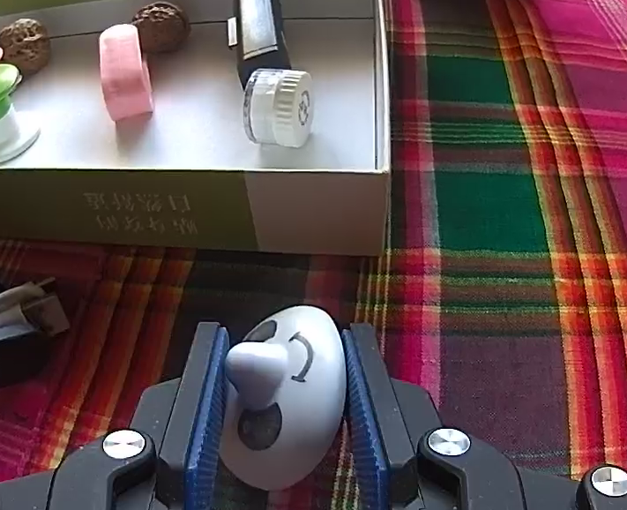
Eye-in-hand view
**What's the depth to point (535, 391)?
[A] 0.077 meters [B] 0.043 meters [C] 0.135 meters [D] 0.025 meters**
C

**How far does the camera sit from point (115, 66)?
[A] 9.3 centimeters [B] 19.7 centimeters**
B

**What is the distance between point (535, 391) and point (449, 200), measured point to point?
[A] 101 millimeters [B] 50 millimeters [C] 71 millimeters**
C

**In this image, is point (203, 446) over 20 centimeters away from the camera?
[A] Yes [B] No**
B

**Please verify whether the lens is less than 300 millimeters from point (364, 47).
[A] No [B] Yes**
B

